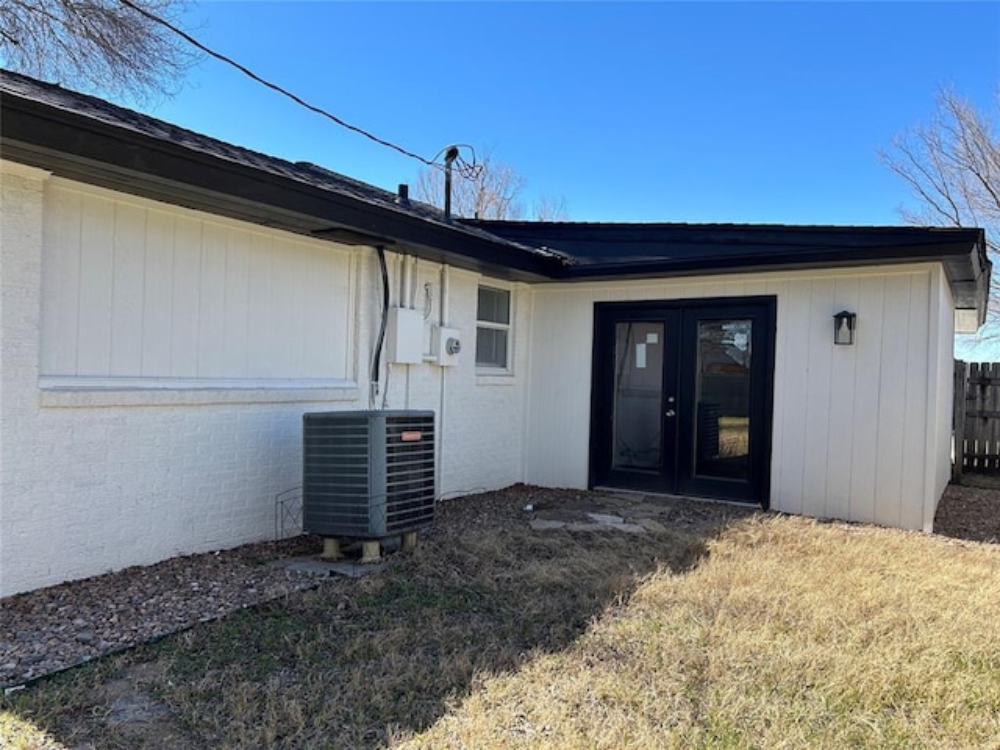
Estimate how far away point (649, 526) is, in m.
6.107
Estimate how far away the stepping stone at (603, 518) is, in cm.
647.7
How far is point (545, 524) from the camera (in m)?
6.234
